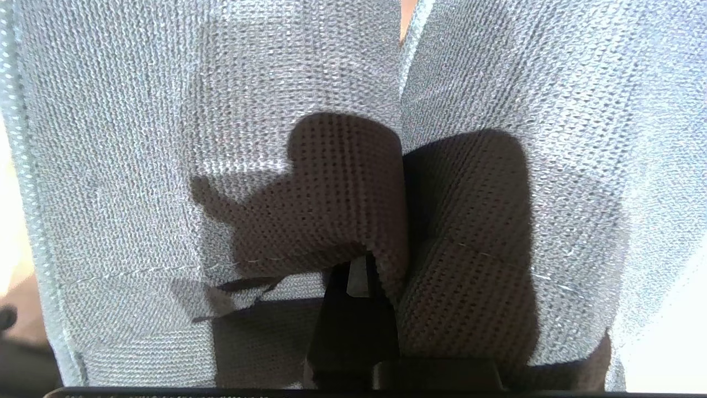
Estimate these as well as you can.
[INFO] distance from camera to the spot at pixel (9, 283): 55.2 cm
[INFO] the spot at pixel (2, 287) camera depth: 55.3 cm
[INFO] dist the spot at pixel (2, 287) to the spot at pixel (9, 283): 1.4 cm
